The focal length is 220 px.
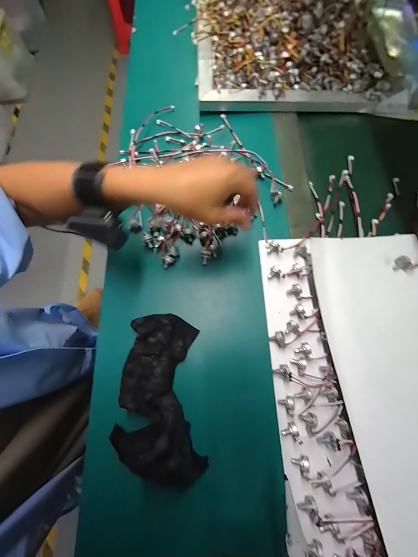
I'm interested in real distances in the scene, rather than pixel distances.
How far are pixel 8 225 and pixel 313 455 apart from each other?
45.7cm

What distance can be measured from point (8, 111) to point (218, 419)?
212.0cm

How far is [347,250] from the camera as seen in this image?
13.38 inches

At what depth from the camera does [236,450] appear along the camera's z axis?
0.975 feet

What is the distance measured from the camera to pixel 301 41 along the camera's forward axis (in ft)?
1.375

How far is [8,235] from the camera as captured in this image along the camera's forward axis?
0.771 feet

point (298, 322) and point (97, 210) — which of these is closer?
point (97, 210)

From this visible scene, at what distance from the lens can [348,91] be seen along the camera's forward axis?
0.431m

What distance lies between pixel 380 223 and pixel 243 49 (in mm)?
422

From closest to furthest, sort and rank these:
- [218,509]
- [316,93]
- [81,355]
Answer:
1. [218,509]
2. [81,355]
3. [316,93]

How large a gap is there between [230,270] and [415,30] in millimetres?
733

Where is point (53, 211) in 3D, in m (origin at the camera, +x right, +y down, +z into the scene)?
(-0.185, -0.080, 0.262)

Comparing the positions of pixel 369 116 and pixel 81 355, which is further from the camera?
pixel 369 116

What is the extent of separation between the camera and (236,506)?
9.51 inches

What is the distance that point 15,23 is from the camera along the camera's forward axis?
135.5 cm

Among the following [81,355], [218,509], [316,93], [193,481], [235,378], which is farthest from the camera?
[316,93]

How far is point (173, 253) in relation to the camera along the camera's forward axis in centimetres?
35.1

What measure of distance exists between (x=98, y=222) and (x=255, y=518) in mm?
357

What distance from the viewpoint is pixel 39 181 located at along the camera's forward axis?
24.8cm

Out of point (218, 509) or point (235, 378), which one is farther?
point (235, 378)

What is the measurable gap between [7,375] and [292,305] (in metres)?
0.352

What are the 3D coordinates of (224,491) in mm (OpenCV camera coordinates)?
(18, 251, 258)

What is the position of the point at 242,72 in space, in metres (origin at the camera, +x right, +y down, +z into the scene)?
(0.067, -0.410, 0.437)
